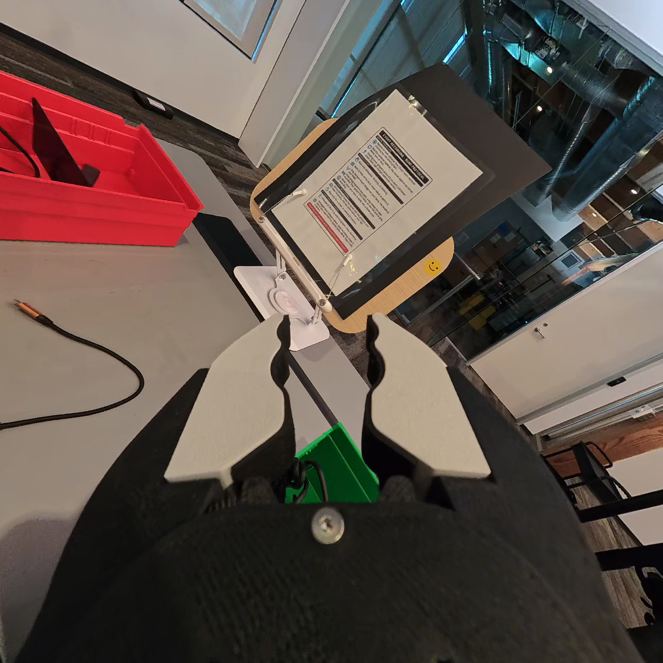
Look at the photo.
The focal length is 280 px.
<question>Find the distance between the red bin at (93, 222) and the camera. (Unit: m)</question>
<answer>0.38 metres, roughly.</answer>
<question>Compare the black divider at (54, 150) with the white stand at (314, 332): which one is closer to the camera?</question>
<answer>The black divider, I think.</answer>
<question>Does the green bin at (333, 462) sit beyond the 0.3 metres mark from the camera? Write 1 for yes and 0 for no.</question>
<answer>1</answer>
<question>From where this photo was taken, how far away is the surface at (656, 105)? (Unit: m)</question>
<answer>About 2.55 metres from the camera.</answer>
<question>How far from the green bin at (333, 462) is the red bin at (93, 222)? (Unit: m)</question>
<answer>Roughly 0.46 metres.</answer>
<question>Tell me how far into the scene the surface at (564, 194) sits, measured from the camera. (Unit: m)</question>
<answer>The camera is 4.90 metres from the surface at (564, 194).</answer>
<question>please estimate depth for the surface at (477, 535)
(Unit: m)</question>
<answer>0.05 metres from the camera.</answer>
